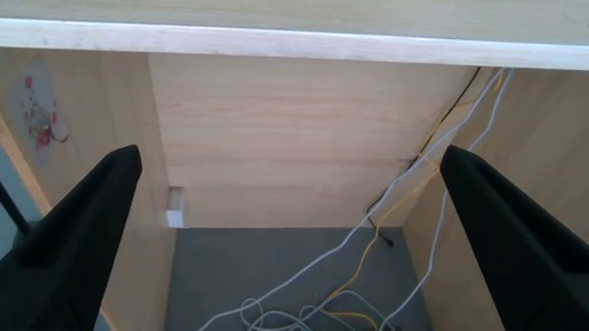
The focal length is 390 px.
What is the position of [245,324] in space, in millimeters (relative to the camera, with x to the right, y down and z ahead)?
(-135, 431, 1033)

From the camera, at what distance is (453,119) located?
95.0 cm

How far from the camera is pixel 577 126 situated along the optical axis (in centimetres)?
68.6

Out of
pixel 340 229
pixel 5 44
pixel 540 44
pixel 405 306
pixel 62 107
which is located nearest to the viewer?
pixel 5 44

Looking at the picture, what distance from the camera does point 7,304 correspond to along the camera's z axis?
6.7 cm

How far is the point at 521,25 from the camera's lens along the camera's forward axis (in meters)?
0.279

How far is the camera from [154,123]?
828mm

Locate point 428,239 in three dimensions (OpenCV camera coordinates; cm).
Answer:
(37.0, 20.9, 112.0)

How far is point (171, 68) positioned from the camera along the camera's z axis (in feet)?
2.537

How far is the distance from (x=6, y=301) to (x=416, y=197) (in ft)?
3.878

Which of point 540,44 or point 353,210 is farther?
point 353,210

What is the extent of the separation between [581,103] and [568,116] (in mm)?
29

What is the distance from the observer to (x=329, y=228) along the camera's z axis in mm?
1258

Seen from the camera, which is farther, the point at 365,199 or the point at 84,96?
the point at 365,199

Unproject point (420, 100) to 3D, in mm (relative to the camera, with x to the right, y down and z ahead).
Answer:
(285, -147, 919)

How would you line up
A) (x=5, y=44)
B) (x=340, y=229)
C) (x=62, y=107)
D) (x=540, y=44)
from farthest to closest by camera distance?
1. (x=340, y=229)
2. (x=62, y=107)
3. (x=540, y=44)
4. (x=5, y=44)

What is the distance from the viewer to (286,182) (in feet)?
3.540

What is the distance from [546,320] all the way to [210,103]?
81.9 centimetres

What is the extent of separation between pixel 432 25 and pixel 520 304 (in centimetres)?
21.4

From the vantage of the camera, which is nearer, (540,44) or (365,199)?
(540,44)

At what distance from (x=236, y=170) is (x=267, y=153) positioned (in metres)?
0.099

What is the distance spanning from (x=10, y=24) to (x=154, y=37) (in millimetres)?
81

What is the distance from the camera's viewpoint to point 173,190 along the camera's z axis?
1031 millimetres
